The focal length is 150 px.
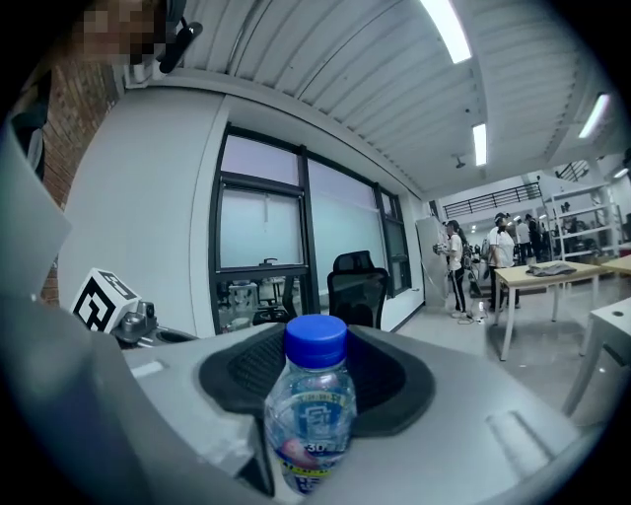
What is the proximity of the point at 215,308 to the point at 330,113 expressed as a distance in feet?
7.809

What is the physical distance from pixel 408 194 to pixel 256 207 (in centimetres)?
334.5

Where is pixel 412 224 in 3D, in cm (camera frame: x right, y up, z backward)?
(212.9, 61.2, -295.5)

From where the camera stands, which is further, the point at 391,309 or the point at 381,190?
the point at 381,190

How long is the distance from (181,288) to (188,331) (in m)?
0.251

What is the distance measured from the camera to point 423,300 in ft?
8.854

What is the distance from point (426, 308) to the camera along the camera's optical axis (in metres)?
2.489

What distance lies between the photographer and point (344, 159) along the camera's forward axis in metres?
2.004

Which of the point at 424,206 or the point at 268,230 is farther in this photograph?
the point at 424,206

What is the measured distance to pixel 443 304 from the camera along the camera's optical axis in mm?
2315

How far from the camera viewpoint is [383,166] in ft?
7.410

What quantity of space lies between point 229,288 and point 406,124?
2925mm

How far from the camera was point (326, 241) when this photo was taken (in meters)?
1.757

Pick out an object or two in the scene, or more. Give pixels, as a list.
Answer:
- bottle [314, 414]

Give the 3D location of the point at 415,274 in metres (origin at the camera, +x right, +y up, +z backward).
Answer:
(2.134, -0.496, -2.860)

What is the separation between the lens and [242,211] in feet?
3.985

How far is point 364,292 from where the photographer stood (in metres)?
1.047

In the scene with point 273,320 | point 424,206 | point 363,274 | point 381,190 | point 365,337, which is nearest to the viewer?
point 365,337
